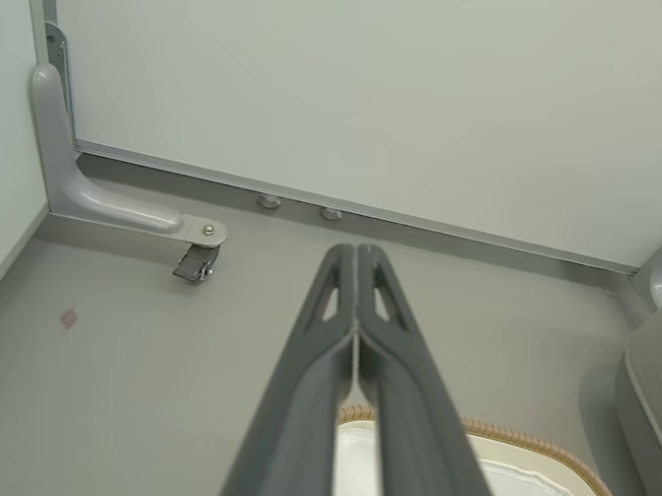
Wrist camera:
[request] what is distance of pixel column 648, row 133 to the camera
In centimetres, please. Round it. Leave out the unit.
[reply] 68
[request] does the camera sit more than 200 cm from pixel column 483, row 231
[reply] No.
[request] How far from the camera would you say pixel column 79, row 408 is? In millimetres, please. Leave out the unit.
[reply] 530
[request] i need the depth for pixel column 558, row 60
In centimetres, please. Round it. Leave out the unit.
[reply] 62
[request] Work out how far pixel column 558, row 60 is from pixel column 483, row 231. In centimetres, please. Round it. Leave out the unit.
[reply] 29
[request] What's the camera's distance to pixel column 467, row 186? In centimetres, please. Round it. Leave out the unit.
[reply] 76
